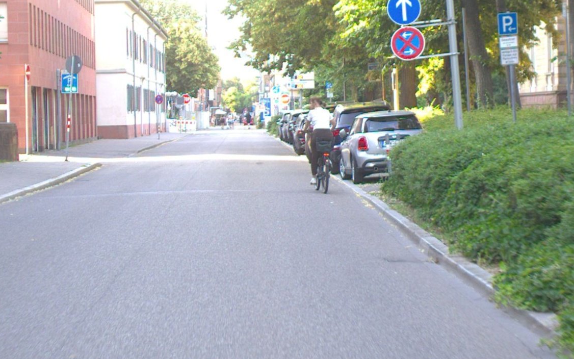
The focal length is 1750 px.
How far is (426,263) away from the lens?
18460 millimetres

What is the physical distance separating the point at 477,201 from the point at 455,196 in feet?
8.18

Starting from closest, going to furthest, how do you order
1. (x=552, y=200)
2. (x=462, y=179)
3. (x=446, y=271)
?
(x=552, y=200) < (x=446, y=271) < (x=462, y=179)

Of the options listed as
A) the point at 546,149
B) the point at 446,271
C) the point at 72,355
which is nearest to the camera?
the point at 72,355

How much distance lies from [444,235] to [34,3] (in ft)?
144

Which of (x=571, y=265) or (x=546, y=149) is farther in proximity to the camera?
(x=546, y=149)

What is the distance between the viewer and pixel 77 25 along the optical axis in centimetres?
7629

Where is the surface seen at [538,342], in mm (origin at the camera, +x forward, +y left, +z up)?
(11804, -1689, -1089)

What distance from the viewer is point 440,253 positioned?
19478mm

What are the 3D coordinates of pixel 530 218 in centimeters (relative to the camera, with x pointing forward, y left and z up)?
(1690, -234, -37)

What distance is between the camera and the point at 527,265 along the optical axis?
1587 centimetres

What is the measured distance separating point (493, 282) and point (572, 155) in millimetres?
3924

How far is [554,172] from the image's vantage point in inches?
654

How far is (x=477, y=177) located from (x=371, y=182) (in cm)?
1498

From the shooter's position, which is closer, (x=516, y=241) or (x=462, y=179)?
(x=516, y=241)

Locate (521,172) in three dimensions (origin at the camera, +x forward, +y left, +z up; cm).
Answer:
(1872, -250, 8)

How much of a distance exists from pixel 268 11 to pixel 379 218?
42.9 meters

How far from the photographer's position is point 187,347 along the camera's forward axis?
37.3ft

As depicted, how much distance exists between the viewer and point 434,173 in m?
23.9

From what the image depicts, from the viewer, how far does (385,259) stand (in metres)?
18.8

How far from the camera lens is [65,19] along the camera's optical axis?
71621 millimetres

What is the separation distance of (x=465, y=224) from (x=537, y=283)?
6713mm
